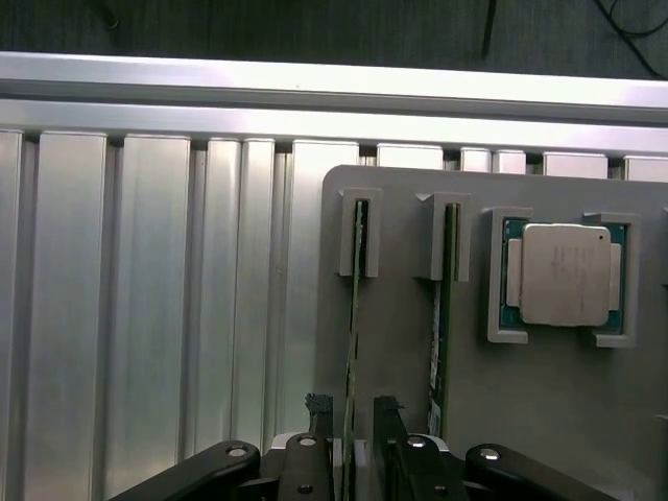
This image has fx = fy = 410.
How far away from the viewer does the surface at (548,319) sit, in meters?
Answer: about 0.172 metres
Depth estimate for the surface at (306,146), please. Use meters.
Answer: about 0.193 metres
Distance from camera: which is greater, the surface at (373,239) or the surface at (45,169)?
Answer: the surface at (45,169)
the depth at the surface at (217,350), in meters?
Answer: about 0.191 metres
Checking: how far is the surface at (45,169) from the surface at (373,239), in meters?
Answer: about 0.157 metres
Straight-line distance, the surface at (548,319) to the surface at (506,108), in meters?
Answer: about 0.102 metres
